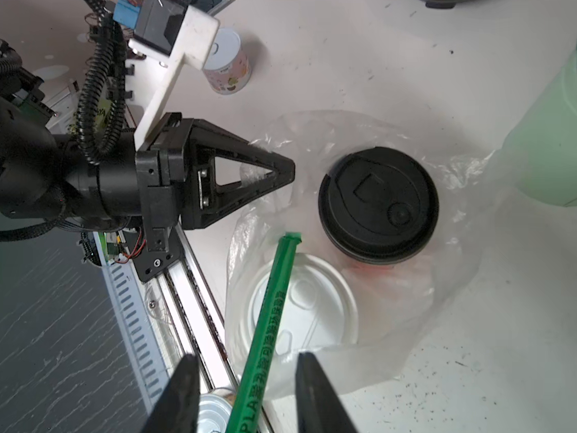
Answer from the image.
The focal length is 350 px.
Input: To have a horizontal scan of the image reach the black lid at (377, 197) before the green straw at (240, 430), should it begin at the right or left edge?
Output: right
Input: Suppose both were swapped for identical balls at the same spots. Which ball would appear larger, the black lid or the green straw?
Output: the green straw
Input: After turning this image a quarter turn counterclockwise, is the black lid below or above the green straw?
Output: above
Input: Scanning this photo from top to bottom, which of the green straw or the black lid do you reach last?
Output: the green straw
